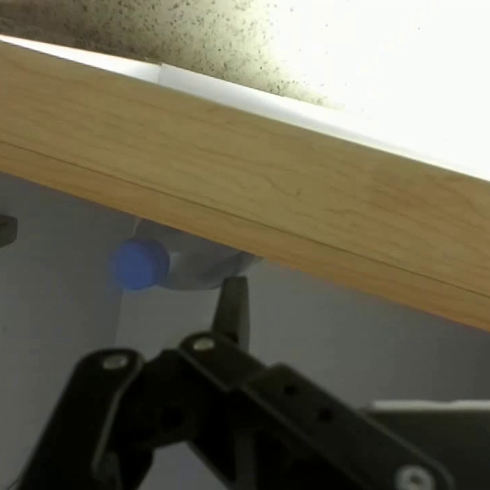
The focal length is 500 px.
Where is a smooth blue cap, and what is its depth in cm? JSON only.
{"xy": [141, 265], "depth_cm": 29.5}
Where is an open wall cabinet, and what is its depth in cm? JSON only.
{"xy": [12, 327], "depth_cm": 42.1}
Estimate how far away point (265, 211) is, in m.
0.245
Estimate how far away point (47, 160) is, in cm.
26.7
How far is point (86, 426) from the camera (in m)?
0.088
